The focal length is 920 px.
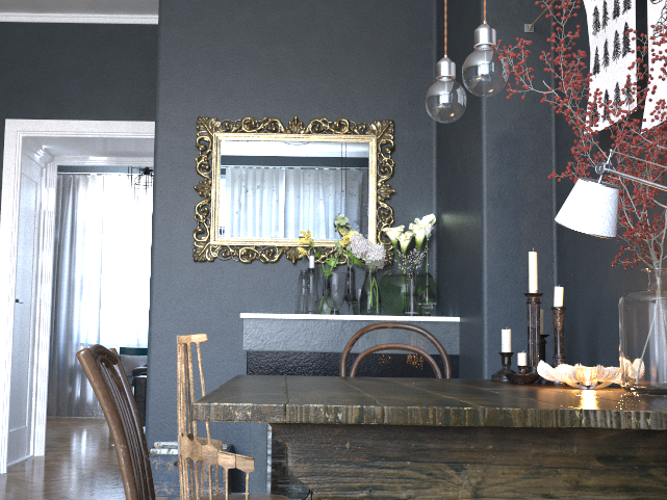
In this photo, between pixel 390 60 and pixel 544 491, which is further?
pixel 390 60

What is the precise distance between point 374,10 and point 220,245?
1517mm

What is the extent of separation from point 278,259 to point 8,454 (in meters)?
2.61

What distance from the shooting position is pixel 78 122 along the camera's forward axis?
5.94 metres

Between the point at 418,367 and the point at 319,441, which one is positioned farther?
the point at 418,367

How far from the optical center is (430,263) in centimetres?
486

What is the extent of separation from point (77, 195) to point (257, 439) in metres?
7.02

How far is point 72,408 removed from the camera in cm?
1021

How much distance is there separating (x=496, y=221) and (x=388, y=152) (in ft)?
4.00

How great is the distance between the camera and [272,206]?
4828 millimetres

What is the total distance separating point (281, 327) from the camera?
4.18 metres

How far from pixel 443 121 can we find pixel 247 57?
8.68 feet

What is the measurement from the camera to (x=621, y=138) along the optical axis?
2148 millimetres

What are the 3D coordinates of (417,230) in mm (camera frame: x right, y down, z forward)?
(419, -99, 4648)

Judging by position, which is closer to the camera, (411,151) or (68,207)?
(411,151)

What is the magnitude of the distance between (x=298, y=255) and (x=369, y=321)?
735 mm

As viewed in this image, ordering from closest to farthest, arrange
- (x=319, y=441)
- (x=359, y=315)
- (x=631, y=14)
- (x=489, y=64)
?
(x=319, y=441)
(x=489, y=64)
(x=631, y=14)
(x=359, y=315)

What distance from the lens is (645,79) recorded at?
290 centimetres

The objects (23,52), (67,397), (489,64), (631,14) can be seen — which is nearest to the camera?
(489,64)

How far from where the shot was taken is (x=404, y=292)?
4.52m

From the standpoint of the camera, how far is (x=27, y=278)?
21.1ft

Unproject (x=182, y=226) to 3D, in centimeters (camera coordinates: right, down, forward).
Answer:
(-79, -13, 481)

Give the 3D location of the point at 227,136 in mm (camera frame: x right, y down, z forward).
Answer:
(-560, -598, 4841)
